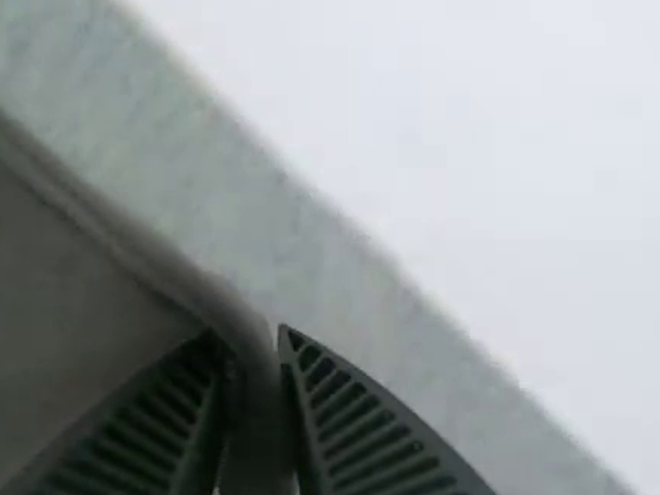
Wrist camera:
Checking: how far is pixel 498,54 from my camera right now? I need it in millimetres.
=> 313 millimetres.
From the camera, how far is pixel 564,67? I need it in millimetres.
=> 311 millimetres.
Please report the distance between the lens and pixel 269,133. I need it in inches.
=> 13.5 inches.
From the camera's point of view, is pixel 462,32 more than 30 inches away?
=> No.
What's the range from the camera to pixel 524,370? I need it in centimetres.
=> 40.0 centimetres.
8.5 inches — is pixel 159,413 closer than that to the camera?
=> Yes.
